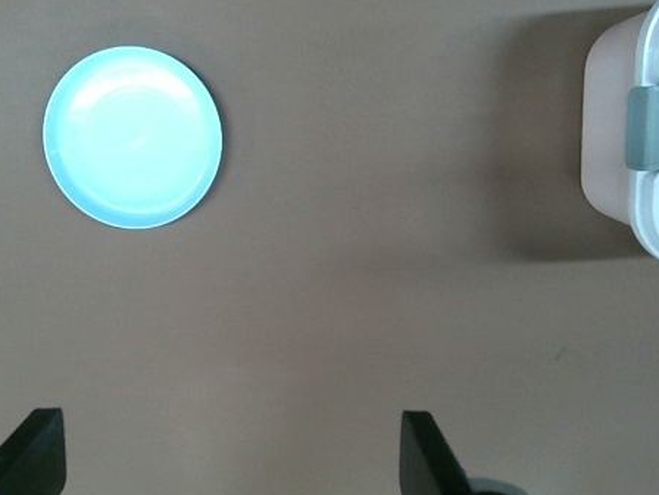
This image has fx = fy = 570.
On the wrist cam picture, the green component is away from where the fingers aim, vertically, by 13.0 centimetres up.
Projected onto the approach axis, the distance from the fingertips to the green component comes to 27.8 centimetres.
The left/right displacement of the green component relative to the tool tip is 30.5 centimetres right.
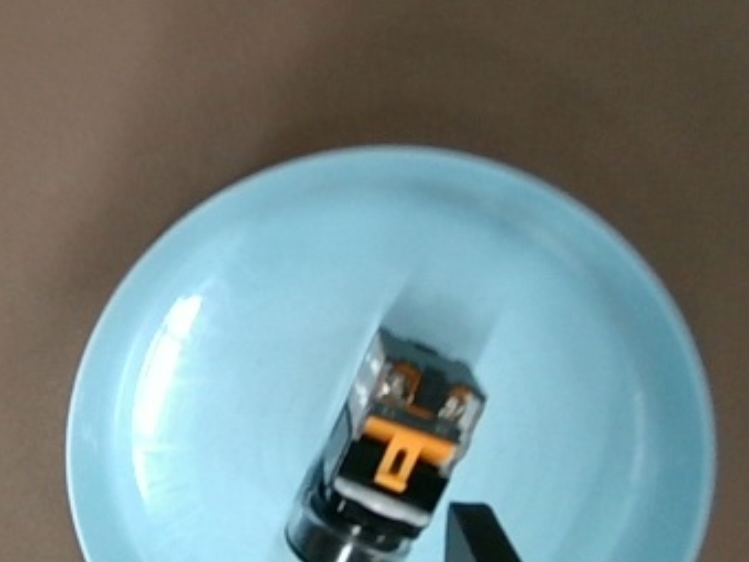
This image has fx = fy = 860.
On the wrist cam picture, the blue plate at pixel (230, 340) is away from where the fingers aim, vertically, by 2.0 centimetres up.
Projected onto the approach axis, the distance from the fingertips to the blue plate comes to 9.4 centimetres.
The left/right displacement of the blue plate relative to the tool tip is 0.4 centimetres right.
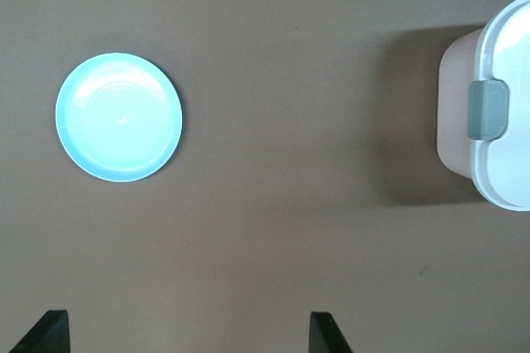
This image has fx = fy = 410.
On the wrist cam picture, the green component is away from where the fingers aim, vertically, by 13.1 centimetres up.
Projected onto the approach axis, the distance from the fingertips to the green component comes to 28.3 centimetres.
The left/right displacement of the green component relative to the tool tip is 30.4 centimetres right.
